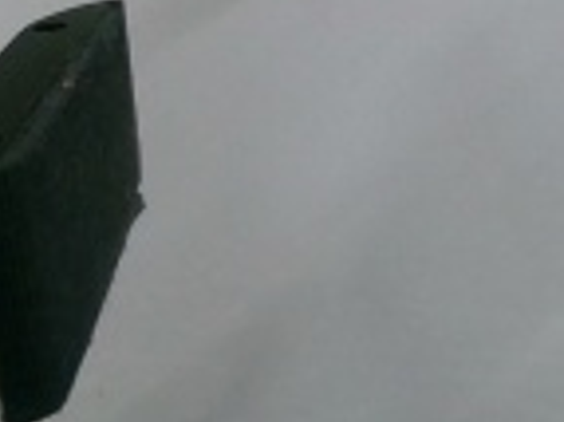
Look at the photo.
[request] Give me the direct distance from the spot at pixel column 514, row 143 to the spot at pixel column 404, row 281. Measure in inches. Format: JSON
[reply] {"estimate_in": 1.4}
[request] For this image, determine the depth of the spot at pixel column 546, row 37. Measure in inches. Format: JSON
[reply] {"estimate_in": 6.8}
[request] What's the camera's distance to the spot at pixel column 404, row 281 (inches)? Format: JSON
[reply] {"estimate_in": 6.1}
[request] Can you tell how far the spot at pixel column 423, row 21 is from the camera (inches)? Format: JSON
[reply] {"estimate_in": 6.9}
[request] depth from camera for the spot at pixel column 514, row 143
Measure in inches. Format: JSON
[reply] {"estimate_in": 6.4}
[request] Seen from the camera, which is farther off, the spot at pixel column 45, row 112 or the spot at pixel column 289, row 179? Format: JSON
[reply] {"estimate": "spot at pixel column 289, row 179"}
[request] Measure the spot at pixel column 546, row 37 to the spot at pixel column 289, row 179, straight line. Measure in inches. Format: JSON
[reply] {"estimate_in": 2.4}
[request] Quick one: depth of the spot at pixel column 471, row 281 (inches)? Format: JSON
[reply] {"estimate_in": 6.0}
